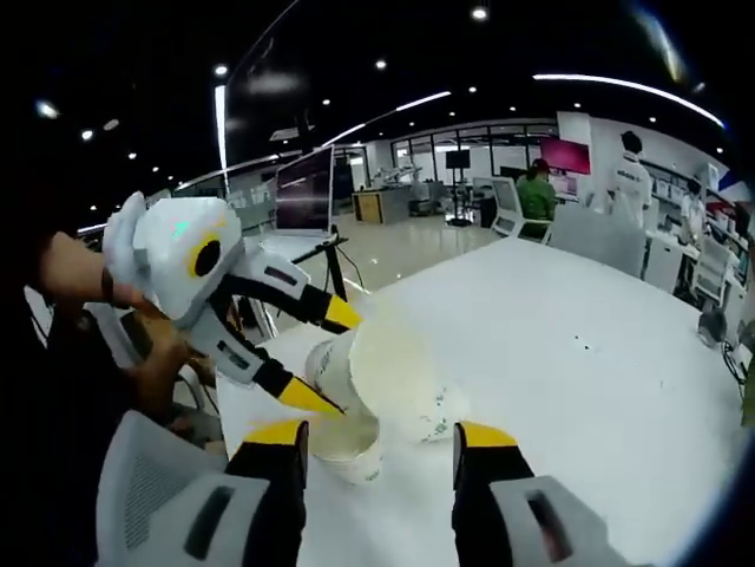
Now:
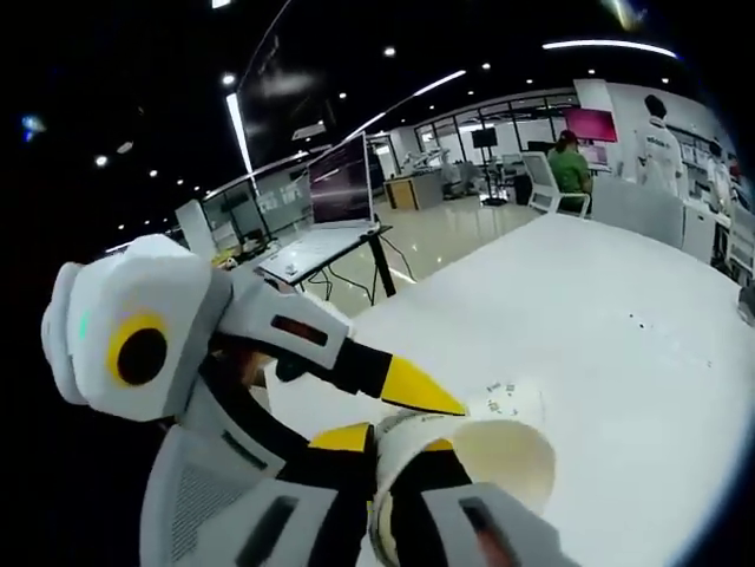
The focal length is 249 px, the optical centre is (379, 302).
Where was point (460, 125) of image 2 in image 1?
[436, 145]
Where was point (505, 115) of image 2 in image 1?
[483, 139]
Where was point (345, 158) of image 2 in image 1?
[312, 168]
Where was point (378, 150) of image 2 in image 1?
[351, 160]
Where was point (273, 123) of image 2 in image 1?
[254, 121]
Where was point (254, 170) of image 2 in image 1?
[228, 166]
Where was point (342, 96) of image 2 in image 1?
[326, 102]
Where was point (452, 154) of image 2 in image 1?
[424, 172]
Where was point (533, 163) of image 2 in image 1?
[502, 188]
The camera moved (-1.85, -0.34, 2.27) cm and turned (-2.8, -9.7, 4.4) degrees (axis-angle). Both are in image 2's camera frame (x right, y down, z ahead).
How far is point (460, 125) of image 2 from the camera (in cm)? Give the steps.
In image 1: (436, 145)
Lens distortion: too large to triangulate
Depth by eye ≈ 436.2 cm
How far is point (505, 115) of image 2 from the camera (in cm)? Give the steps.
In image 1: (483, 139)
Lens distortion: too large to triangulate
Depth by eye ≈ 349.3 cm
